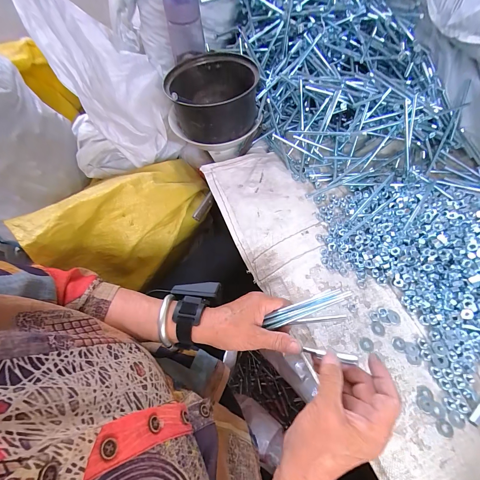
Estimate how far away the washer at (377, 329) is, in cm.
38.5
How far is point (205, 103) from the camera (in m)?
0.442
